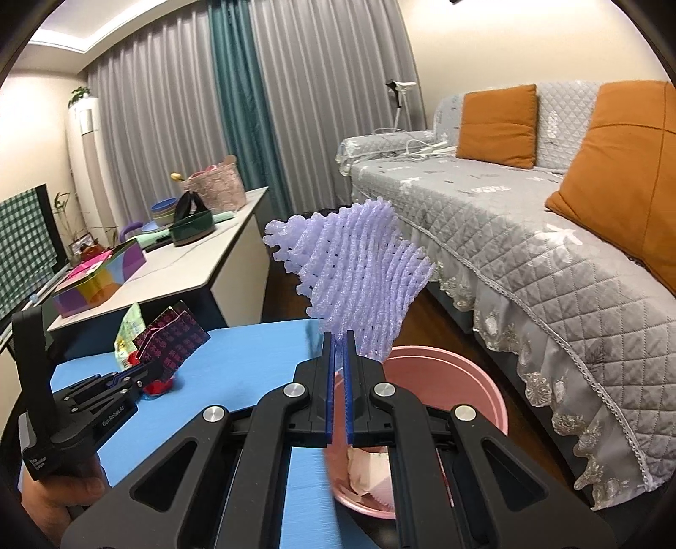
The surface at <215, 275> closer than the surface at <364, 101>?
(A) No (B) Yes
(B) Yes
In three-dimensional space, how far apart are the surface at <461, 118> and the surface at <364, 101>?
(A) 104.6 cm (B) 147.5 cm (C) 208.1 cm
(A) 104.6 cm
How far is the surface at <334, 221> from where the picture was taken?
(A) 22.2 cm (B) 13.4 cm (C) 36.7 cm
(B) 13.4 cm
closer to camera: the surface at <526, 328> or the surface at <461, 118>?
(A) the surface at <461, 118> (B) the surface at <526, 328>
(B) the surface at <526, 328>
Looking at this photo, is the surface at <354, 61> or the surface at <359, 231> farther from where the picture was taken?
(A) the surface at <359, 231> (B) the surface at <354, 61>
(B) the surface at <354, 61>
How far is the surface at <215, 275> located from the surface at <526, 328>?
(A) 119.6 cm (B) 253.8 cm (C) 538.8 cm (D) 56.3 cm
(D) 56.3 cm
